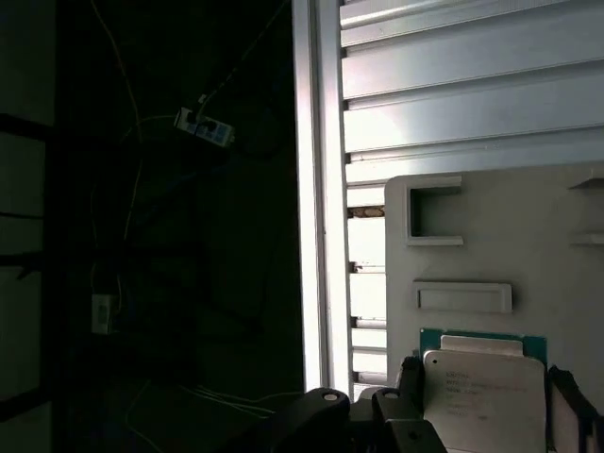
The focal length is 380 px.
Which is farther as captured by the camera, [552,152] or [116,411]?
[116,411]

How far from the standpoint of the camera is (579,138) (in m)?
0.208

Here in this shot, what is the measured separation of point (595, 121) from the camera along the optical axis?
0.676 ft

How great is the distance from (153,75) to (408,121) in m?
1.364

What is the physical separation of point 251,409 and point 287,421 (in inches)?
46.30

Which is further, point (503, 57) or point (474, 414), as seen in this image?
point (503, 57)

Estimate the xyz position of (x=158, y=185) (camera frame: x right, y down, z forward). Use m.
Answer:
(-0.499, -0.170, 1.311)

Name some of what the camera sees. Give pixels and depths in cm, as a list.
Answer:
- cpu [486, 387]: 12.5 cm

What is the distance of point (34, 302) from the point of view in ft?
4.480

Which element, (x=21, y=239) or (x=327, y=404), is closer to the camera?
(x=327, y=404)

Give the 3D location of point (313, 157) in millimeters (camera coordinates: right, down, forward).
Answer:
(10, -54, 263)

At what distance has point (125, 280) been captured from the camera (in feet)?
4.341

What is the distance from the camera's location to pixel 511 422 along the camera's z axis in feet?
0.395

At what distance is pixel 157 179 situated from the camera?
1315mm

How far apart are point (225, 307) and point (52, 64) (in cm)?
117.4

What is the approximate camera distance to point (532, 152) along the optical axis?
0.708 feet

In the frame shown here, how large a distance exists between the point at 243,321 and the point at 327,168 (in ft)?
3.274

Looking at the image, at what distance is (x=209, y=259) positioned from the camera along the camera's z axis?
4.042ft
